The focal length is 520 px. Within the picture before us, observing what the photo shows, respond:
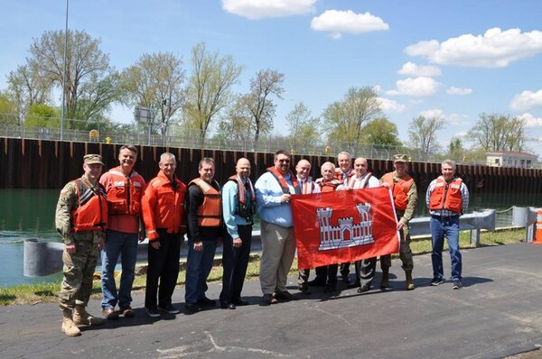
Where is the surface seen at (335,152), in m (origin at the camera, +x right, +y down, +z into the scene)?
(6.43, -2.65, 52.16)

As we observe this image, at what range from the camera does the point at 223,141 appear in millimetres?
43406

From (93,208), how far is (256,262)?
464 cm

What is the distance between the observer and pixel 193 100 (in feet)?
212

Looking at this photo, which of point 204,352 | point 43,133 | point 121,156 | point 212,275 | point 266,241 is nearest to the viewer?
point 204,352

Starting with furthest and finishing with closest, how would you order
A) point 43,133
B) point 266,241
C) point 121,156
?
point 43,133, point 266,241, point 121,156

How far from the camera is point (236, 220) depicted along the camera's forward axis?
22.1ft

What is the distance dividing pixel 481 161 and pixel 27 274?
69394 mm

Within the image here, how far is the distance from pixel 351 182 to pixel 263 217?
5.64 feet

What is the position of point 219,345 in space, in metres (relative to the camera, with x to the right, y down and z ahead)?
(-0.52, 1.67, 5.27)

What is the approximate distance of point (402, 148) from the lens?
60.0 meters

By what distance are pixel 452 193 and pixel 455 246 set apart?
825 millimetres

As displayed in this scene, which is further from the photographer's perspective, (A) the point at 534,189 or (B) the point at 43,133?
(A) the point at 534,189

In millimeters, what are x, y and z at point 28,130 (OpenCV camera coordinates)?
(-15883, -3224, 34281)

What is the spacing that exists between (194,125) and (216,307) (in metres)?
58.4

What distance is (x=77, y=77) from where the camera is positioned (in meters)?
57.3

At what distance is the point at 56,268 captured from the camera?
23.2 ft

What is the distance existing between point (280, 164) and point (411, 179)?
227 cm

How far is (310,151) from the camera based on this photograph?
49844mm

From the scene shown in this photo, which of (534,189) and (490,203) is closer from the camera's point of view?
(490,203)

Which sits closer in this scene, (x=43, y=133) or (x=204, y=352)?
(x=204, y=352)

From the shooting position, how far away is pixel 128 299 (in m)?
6.24

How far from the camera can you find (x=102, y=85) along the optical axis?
195 ft
